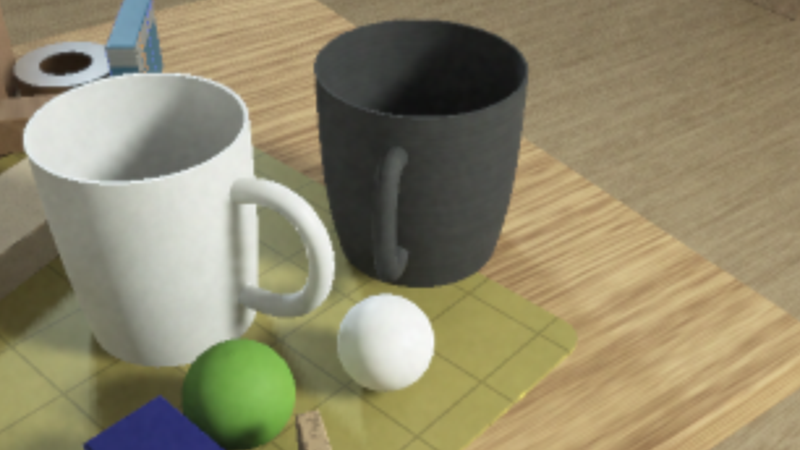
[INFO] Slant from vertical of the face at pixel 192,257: 2 deg
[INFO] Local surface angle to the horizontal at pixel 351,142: 89 deg
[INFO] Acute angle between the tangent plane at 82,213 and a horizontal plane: 89 deg
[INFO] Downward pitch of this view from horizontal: 36 deg
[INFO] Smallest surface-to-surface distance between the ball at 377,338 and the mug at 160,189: 11 millimeters
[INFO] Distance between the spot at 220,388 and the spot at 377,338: 64 millimeters
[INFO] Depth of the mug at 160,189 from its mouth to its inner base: 92 millimeters
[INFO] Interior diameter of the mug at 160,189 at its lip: 82 millimeters
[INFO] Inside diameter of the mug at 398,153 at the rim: 92 millimeters
